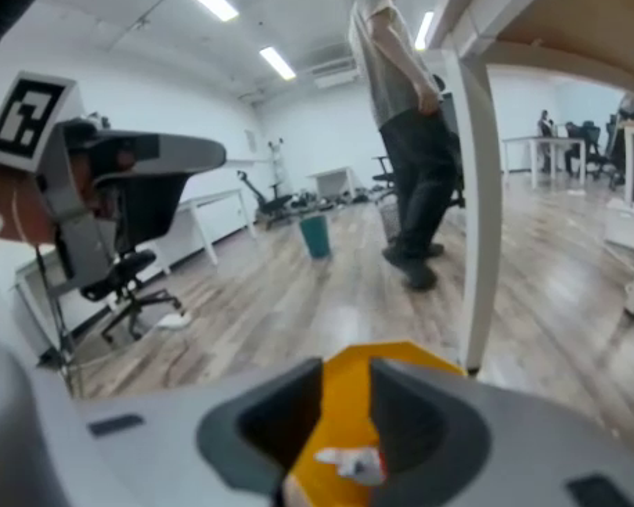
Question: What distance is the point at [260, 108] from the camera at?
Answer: Estimated at 192.8 inches.

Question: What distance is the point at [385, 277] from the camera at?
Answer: Estimated at 40.1 inches.

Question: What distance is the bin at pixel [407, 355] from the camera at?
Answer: Estimated at 10.4 inches.

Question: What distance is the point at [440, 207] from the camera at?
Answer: Estimated at 28.9 inches.

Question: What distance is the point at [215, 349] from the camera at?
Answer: Estimated at 32.5 inches.

